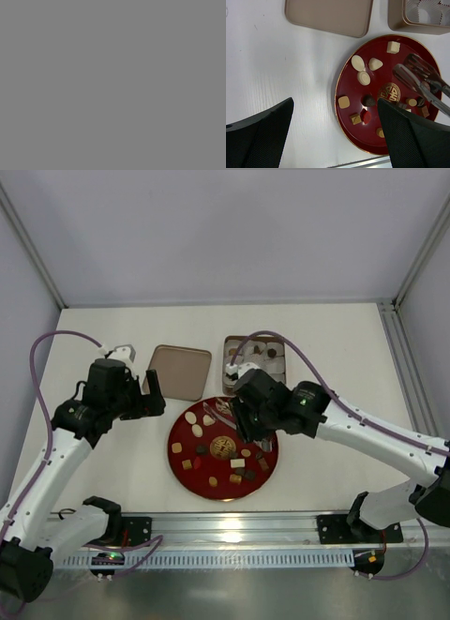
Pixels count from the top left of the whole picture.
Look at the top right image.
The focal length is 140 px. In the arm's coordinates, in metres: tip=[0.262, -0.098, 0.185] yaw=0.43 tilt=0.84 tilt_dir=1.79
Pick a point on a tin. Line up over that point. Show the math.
Tin: at (394, 21)
Spot straight below the gripper: (318, 88)
Offset right in the image ≈ 0.172 m
Offset up in the image ≈ 0.154 m
Image right, in the arm's axes = (cos(yaw), sin(yaw)) = (cos(0.43), sin(0.43)) = (0.909, 0.417)
Image up, in the arm's axes = (-sin(yaw), cos(yaw)) = (-0.417, 0.909)
Move = offset right × image right + offset up × image up = 0.172 × (0.909, 0.417) + 0.154 × (-0.417, 0.909) = (0.092, 0.212) m
Target = tip + move = (0.262, -0.098) + (0.092, 0.212) = (0.354, 0.114) m
Distance to move = √(0.092² + 0.212²) = 0.231 m
Already lined up (within 0.02 m)? 0.231 ≥ 0.02, so no
